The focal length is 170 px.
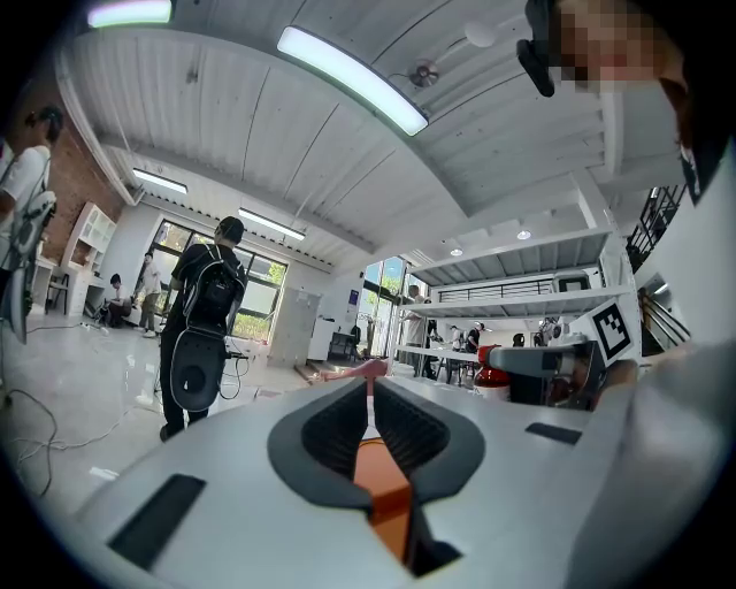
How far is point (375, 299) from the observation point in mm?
5965

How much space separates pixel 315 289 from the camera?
183.60 inches

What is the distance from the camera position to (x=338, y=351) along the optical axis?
4703 mm

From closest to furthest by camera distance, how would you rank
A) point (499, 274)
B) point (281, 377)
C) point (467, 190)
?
point (499, 274) < point (467, 190) < point (281, 377)

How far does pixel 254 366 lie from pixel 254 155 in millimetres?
3642

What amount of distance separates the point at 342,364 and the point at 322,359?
1.775 ft

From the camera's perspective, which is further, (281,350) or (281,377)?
(281,350)

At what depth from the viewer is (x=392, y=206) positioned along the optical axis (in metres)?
2.341

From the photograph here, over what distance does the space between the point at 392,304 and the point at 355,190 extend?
15.457 feet

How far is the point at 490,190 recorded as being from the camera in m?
1.663

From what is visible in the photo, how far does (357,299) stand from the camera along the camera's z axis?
549.0 centimetres

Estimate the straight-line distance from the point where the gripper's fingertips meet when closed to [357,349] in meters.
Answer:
5.362

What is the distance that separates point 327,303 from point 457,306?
12.907ft

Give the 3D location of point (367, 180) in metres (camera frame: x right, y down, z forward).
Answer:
(-0.012, -1.434, 1.953)

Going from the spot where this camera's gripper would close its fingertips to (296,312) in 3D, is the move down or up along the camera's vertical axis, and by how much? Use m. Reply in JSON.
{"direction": "down", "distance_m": 0.378}

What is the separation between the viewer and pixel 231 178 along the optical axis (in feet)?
6.191

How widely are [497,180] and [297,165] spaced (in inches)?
94.44

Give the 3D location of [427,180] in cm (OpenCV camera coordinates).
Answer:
(69.5, -135.0, 178.2)

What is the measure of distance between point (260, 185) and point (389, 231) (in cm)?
223.9

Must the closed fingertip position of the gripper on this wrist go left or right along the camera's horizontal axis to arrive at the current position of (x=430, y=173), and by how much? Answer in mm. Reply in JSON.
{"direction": "right", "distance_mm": 619}

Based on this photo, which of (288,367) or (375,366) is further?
(288,367)

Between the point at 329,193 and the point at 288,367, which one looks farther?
the point at 288,367

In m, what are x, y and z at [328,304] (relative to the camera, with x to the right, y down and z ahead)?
(-1.137, 0.293, 4.846)

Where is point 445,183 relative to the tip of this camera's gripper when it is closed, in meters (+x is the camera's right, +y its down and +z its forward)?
(0.850, -1.284, 1.537)

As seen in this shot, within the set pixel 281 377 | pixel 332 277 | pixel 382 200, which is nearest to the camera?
pixel 382 200

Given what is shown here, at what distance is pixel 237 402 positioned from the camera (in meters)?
1.554

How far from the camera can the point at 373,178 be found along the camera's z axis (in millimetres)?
1924
